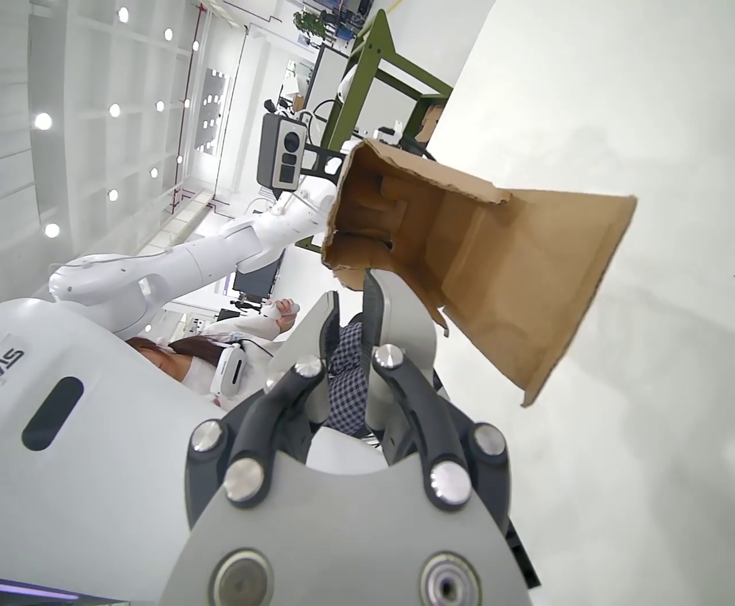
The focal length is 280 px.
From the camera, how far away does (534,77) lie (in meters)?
0.367

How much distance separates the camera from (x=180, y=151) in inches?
237.11

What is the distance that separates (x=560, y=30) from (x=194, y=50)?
7.727 m

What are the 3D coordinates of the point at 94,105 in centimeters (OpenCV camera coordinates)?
(-388.8, -281.5, 374.1)

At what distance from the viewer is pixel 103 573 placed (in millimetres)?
208

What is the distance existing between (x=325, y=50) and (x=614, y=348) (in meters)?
1.908

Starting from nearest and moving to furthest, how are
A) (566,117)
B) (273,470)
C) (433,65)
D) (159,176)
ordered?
(273,470) < (566,117) < (433,65) < (159,176)

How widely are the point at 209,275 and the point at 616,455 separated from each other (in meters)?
0.592

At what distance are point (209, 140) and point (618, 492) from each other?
776.5 centimetres

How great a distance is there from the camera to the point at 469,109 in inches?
19.71

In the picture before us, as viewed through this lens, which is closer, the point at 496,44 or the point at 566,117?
the point at 566,117

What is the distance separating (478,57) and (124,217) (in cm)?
666.9

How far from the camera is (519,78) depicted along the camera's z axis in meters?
0.391

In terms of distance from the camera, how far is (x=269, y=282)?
16.762ft

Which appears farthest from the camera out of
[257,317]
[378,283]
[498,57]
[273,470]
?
[257,317]

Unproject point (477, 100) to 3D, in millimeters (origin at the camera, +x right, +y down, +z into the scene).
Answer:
(225, -358, 482)

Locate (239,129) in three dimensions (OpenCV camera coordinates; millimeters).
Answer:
(-2571, -3614, 5908)

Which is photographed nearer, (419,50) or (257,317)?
(257,317)

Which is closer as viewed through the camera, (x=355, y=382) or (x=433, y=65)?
(x=355, y=382)

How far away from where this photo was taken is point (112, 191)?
4611 millimetres

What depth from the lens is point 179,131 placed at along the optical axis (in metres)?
5.823

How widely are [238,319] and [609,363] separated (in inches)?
40.27

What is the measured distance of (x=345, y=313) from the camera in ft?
8.665
